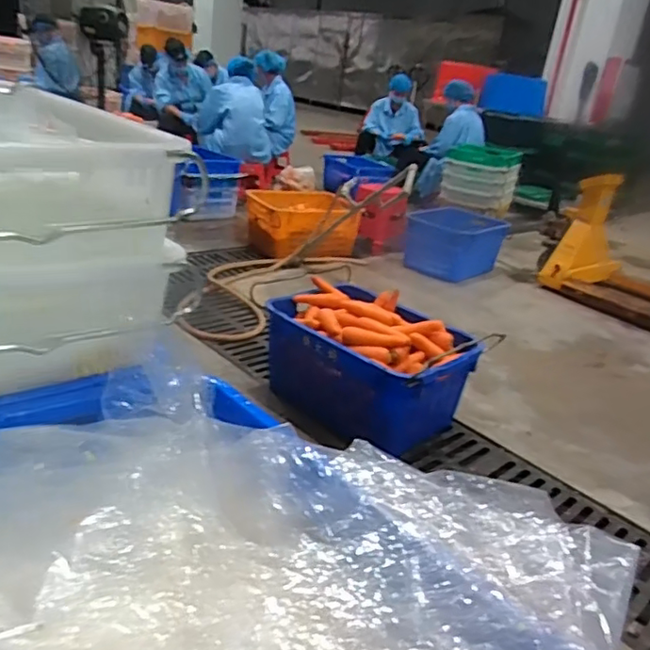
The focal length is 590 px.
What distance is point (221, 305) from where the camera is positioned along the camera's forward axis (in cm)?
234.5

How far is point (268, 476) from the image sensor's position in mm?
594

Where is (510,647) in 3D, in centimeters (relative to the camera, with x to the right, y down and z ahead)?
(14.6, 25.4, 46.4)

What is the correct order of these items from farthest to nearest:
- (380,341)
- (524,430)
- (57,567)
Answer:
(524,430)
(380,341)
(57,567)

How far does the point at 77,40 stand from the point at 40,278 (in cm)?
226.2

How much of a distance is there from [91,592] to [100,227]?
0.43 m

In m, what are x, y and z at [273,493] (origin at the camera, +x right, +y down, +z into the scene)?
(-0.051, 0.168, 0.587)

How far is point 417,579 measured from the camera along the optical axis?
0.54m

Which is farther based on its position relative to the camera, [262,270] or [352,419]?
[262,270]

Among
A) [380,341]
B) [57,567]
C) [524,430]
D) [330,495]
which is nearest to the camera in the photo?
[57,567]

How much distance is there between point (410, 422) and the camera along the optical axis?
1507 millimetres

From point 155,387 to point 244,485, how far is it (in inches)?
6.30

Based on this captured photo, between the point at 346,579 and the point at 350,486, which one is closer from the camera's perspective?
the point at 346,579

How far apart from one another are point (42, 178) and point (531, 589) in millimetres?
631

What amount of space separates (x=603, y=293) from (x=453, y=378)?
128.5cm

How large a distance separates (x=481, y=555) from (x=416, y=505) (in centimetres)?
8.0

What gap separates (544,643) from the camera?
45.7cm

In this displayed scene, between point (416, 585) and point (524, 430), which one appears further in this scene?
point (524, 430)

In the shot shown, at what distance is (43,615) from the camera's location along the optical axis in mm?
411

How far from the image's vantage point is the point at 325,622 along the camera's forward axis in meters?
0.50

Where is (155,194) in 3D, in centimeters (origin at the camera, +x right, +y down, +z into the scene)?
(-21.0, -16.2, 73.0)

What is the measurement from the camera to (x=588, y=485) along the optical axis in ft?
5.04

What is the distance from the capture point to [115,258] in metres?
0.74
